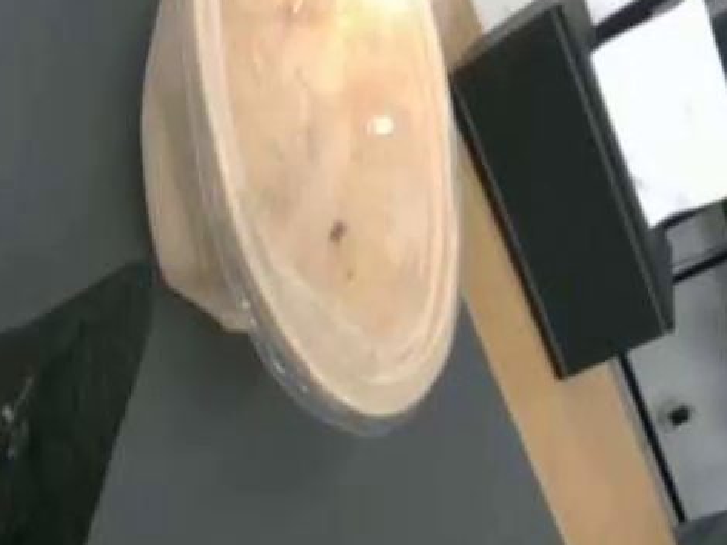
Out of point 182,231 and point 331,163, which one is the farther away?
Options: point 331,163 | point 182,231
point 331,163
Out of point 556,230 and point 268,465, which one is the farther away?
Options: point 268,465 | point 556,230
point 556,230
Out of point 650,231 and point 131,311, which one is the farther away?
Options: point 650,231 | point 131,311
point 650,231
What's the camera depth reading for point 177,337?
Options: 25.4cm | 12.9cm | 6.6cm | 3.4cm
25.4cm
